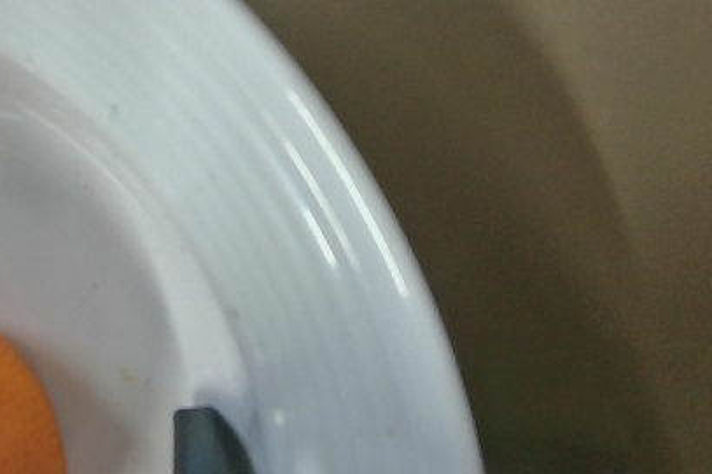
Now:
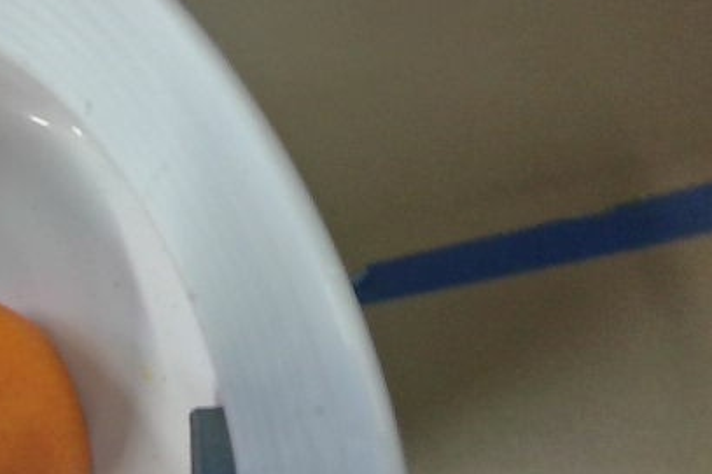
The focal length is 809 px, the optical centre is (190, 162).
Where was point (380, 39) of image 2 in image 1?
out of view
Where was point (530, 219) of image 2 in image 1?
out of view
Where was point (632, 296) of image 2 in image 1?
out of view
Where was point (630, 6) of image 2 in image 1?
out of view
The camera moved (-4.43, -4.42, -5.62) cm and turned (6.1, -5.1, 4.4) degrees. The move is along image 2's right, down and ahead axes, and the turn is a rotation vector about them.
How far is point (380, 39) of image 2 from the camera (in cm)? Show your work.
Same point in image 1: out of view, so can't triangulate
Estimated depth: about 19.5 cm
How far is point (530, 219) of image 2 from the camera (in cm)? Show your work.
Same point in image 1: out of view, so can't triangulate
Estimated depth: about 18.2 cm
